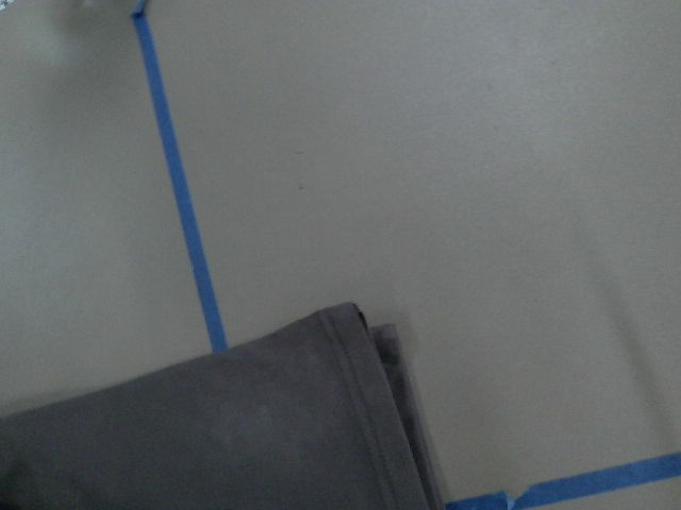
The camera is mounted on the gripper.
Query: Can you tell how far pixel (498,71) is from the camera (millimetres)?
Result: 267 mm
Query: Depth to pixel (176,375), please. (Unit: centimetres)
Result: 28.9 cm
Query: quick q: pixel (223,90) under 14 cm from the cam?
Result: No
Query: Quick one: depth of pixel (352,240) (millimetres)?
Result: 274 mm
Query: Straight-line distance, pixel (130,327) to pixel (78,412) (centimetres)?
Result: 6.1 cm
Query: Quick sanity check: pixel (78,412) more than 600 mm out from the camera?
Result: No
